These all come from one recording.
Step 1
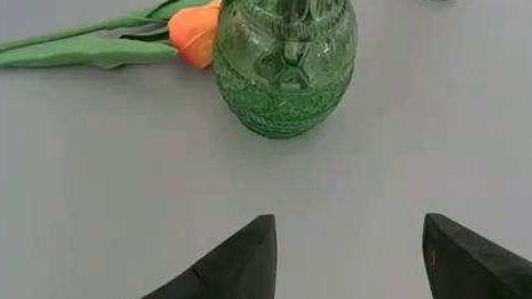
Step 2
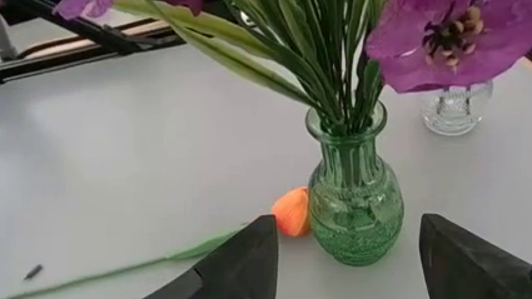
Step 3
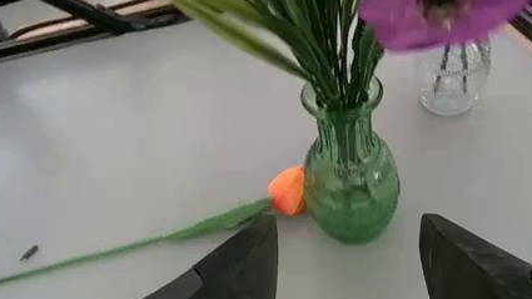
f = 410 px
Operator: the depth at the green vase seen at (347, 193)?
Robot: Roughly 28.2 centimetres from the viewpoint.
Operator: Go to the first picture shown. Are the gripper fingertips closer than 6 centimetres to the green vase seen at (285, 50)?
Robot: No.
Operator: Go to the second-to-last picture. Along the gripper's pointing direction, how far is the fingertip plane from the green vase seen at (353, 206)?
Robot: Close to 15.5 centimetres.
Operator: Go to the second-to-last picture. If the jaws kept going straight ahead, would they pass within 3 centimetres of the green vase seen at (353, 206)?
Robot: No.
